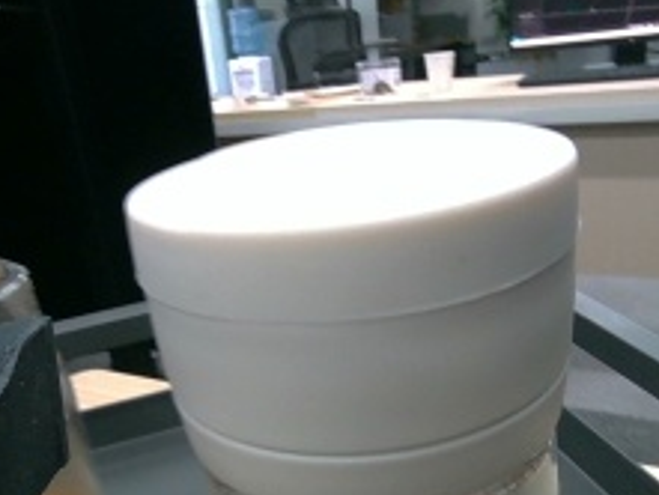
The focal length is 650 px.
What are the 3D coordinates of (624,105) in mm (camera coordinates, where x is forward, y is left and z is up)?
(1460, -648, 309)

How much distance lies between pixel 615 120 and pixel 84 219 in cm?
121.4

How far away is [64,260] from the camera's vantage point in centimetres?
153.9

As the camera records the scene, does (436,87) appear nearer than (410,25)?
Yes

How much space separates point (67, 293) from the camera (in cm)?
155.5

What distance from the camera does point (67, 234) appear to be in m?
1.513

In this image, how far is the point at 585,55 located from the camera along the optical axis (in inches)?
76.64

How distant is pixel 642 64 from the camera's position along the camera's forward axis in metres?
1.887

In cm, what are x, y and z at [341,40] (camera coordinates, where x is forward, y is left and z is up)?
(271.7, -4.6, 84.3)

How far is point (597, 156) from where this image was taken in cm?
154.0

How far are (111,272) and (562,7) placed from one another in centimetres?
143.7

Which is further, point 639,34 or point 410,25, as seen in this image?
point 410,25

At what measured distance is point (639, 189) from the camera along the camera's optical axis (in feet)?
4.991

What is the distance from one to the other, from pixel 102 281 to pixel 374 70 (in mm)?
1025

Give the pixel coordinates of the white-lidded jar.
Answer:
[362,383]

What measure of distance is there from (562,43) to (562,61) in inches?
2.33

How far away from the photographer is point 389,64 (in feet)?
6.475
